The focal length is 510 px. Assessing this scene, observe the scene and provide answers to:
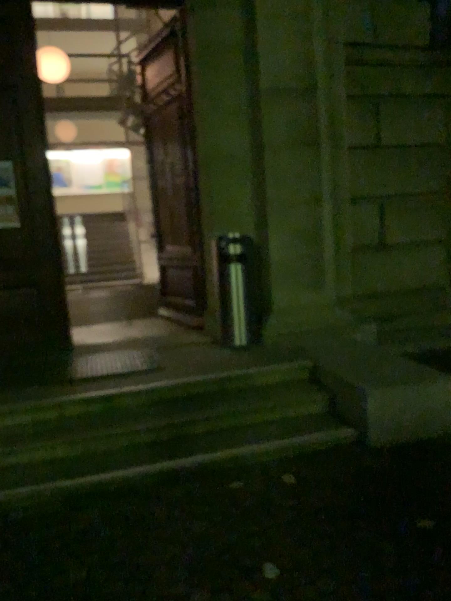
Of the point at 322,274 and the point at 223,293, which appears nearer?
the point at 223,293

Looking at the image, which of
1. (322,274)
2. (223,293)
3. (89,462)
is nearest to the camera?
(89,462)

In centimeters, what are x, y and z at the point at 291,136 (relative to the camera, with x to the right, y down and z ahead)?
(61, -145, 468)

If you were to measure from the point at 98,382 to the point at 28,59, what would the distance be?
3.14 meters

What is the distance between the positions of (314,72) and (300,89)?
0.21 meters

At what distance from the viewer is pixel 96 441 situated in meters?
3.37

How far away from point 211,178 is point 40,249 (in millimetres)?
1813

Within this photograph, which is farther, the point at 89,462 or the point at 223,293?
the point at 223,293

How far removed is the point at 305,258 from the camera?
16.0ft

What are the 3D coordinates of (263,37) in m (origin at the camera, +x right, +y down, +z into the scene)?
(0.35, -2.30, 4.57)

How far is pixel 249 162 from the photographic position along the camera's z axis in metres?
4.93

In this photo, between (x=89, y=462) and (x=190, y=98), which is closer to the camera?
(x=89, y=462)

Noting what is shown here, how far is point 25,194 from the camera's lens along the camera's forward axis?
4.84 m

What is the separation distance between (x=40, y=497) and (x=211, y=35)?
13.4 ft

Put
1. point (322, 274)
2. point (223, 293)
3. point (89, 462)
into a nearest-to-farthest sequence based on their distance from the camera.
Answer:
1. point (89, 462)
2. point (223, 293)
3. point (322, 274)

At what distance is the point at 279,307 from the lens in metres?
4.83

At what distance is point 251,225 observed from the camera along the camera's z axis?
196 inches

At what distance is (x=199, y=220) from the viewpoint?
4.93m

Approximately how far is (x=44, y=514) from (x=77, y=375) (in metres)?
1.36

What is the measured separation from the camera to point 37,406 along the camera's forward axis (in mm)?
3572

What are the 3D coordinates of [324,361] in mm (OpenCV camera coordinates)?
(783, 532, 4008)

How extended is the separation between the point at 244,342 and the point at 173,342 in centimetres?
66

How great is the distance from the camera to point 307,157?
4770 millimetres
